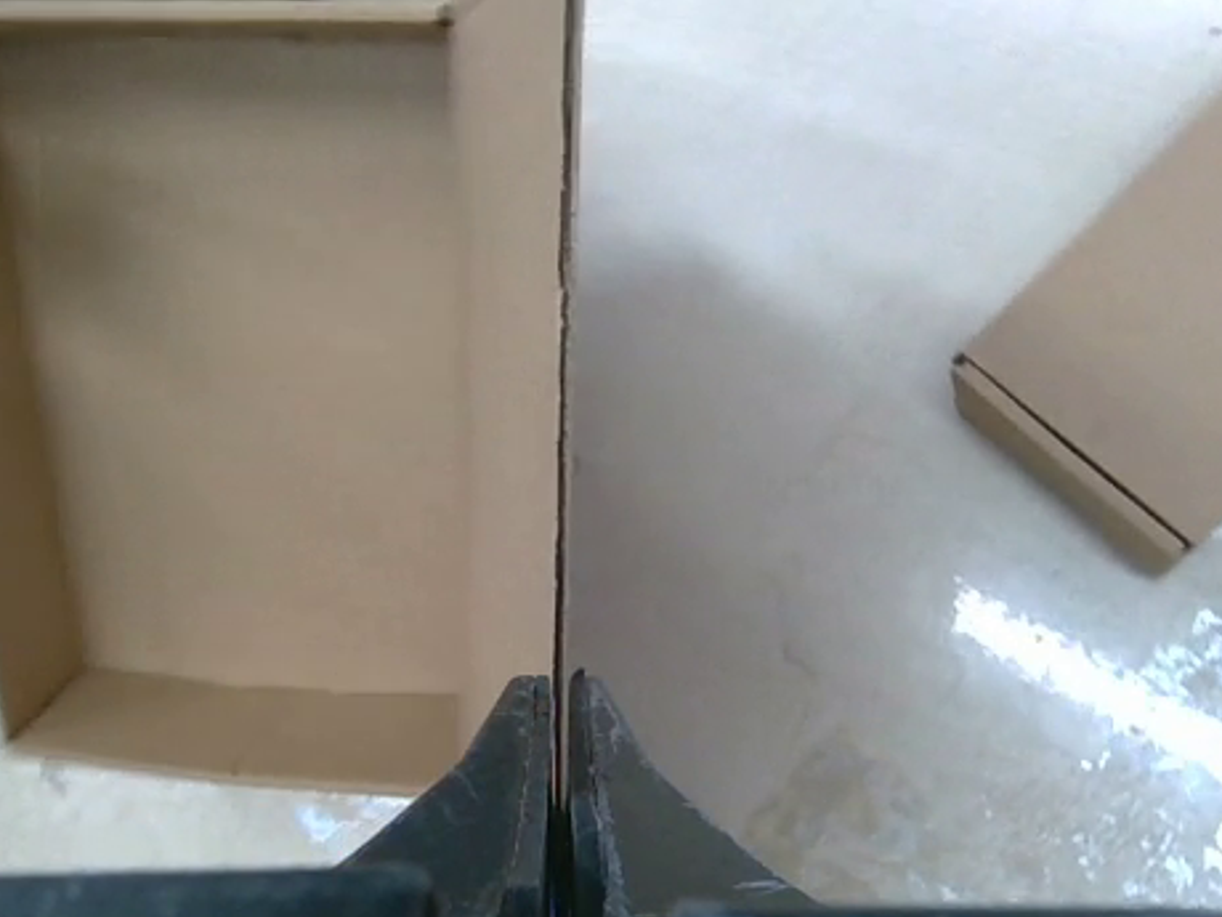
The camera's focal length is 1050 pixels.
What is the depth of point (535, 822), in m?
0.089
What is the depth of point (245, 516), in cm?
39.3
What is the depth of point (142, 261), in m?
0.360
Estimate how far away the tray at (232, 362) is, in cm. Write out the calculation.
Physical span ~ 25.6 cm
Opposite edges: (209, 1), (328, 787)
Span in pixels = sqrt((328 - 209)**2 + (787 - 1)**2) = 795 px
Depth = focal length * physical span / span in pixels = 1050 * 25.6 / 795 = 33.8 cm
